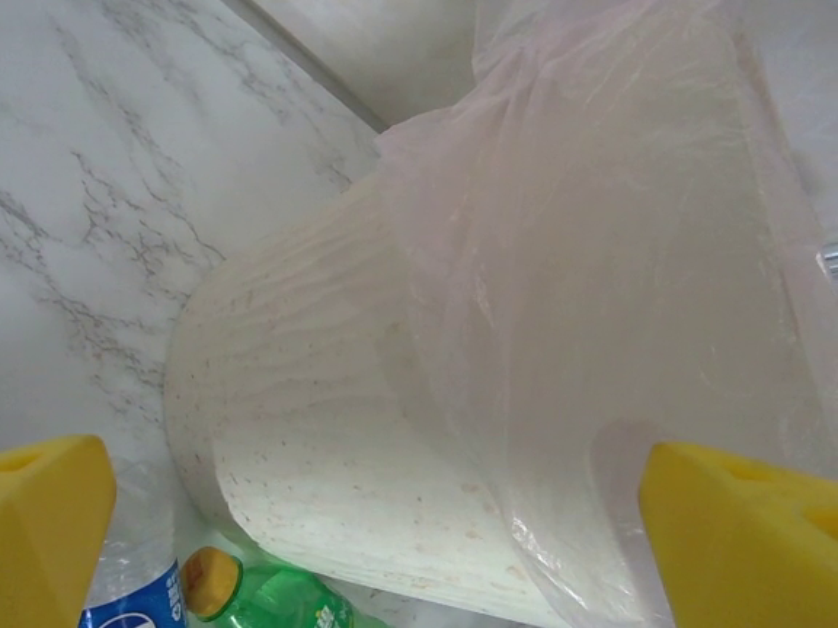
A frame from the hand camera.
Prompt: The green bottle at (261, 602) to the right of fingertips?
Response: nope

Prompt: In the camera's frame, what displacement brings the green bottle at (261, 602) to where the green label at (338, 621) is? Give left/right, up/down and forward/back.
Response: right by 4.0 centimeters, down by 1.7 centimeters, forward by 1.2 centimeters

